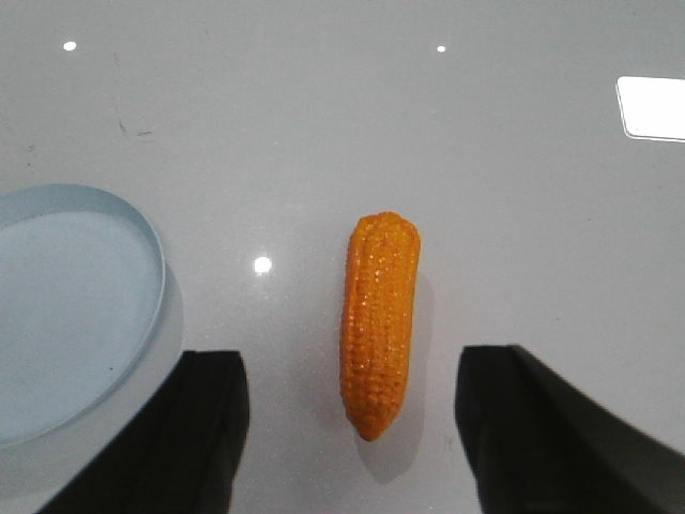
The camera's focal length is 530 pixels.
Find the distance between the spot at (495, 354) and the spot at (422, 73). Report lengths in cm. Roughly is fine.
39cm
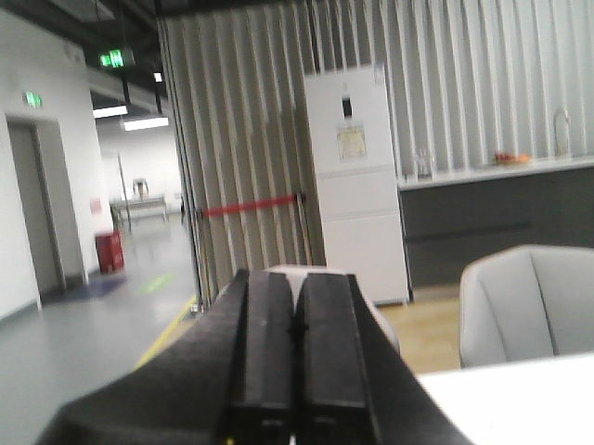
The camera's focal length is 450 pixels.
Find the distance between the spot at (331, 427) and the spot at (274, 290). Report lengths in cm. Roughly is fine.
4cm
